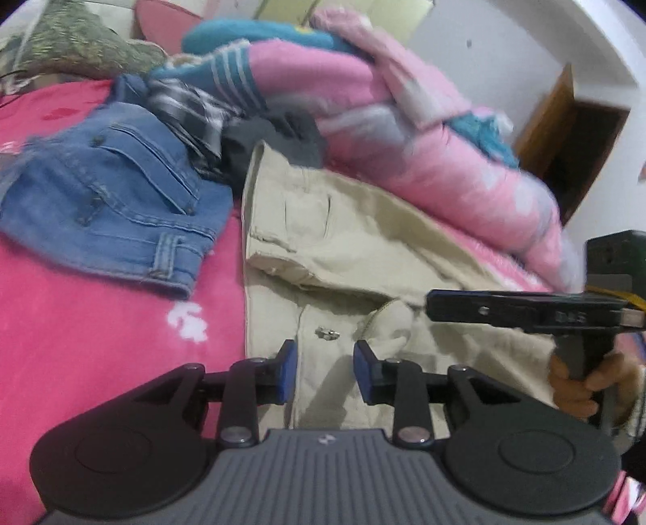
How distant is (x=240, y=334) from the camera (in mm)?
180

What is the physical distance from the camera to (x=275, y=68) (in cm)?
46.2

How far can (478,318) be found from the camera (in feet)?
0.531

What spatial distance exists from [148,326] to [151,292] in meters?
0.027

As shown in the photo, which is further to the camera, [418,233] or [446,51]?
[446,51]

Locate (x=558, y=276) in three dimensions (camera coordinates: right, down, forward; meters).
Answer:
(0.900, -0.007, 0.902)

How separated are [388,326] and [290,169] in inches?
9.15

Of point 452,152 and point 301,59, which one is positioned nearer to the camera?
point 301,59

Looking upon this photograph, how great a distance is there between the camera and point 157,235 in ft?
0.607

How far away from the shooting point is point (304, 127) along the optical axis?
50.7 cm

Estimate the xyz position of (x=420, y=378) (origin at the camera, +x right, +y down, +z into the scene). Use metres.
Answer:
(0.030, 0.031, 0.087)

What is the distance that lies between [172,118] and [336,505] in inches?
12.51

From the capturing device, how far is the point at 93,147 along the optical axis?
0.171 metres

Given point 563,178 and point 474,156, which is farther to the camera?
point 563,178

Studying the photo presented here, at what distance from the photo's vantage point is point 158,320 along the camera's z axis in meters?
0.152

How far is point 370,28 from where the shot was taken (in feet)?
1.629

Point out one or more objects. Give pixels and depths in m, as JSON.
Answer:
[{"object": "metal button", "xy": [326, 333], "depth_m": 0.186}, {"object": "pink bed cover", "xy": [81, 331], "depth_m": 0.118}]

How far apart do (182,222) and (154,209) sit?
30 millimetres
